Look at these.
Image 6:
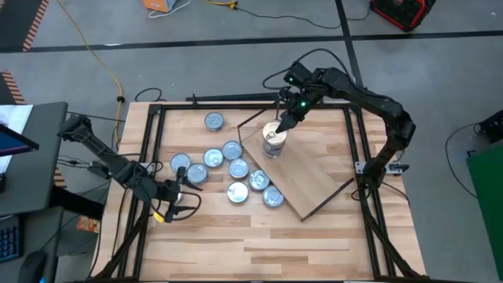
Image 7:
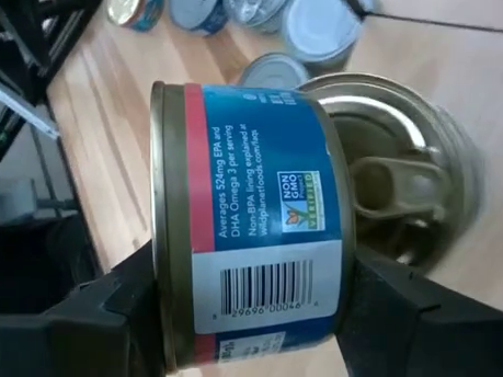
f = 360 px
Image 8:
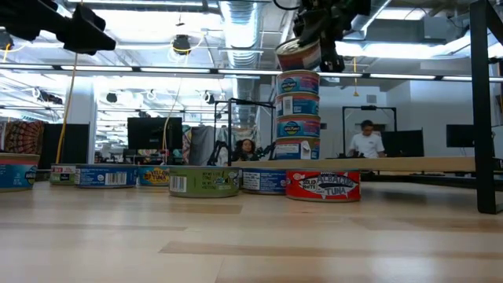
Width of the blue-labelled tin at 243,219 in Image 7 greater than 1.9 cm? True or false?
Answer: True
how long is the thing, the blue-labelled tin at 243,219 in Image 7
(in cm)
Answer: 6.7
